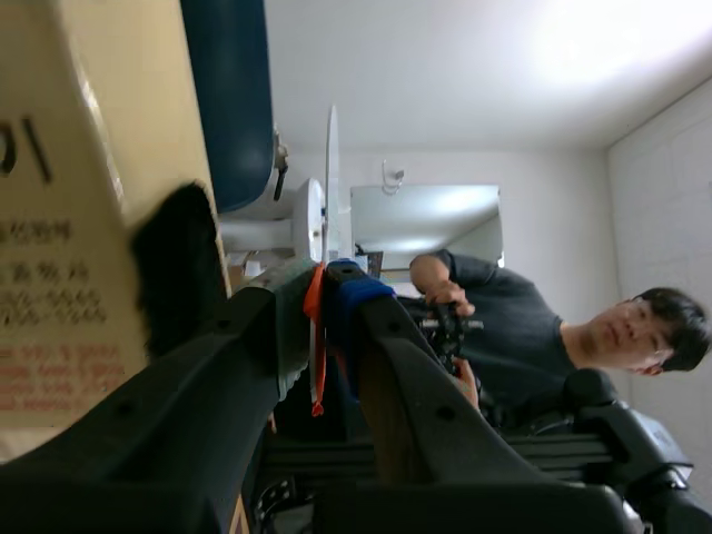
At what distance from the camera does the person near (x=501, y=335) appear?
The person near (x=501, y=335) sits about 105.9 centimetres away.
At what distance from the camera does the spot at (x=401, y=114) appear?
The spot at (x=401, y=114) sits about 227.8 centimetres away.
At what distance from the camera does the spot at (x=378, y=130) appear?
The spot at (x=378, y=130) sits about 245.4 centimetres away.
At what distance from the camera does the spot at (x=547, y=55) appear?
The spot at (x=547, y=55) sits about 180.1 centimetres away.
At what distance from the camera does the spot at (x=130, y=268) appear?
The spot at (x=130, y=268) sits about 15.2 centimetres away.
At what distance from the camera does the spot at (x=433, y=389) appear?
The spot at (x=433, y=389) sits about 6.9 centimetres away.
